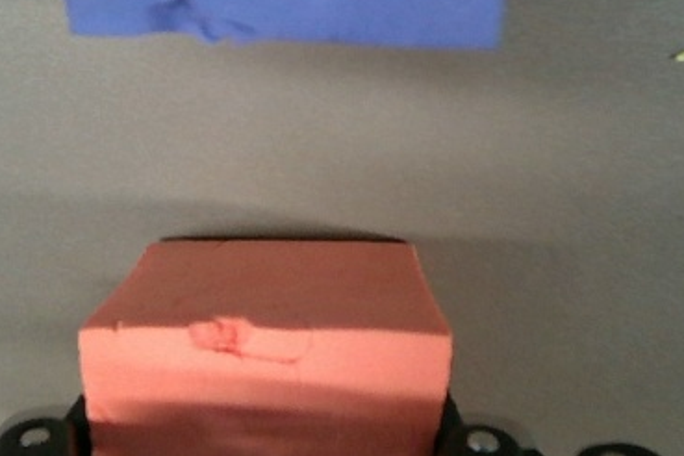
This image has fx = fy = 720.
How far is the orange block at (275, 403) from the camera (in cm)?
12.0
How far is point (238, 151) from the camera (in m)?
0.17
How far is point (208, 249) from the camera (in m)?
0.16
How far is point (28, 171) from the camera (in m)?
0.17
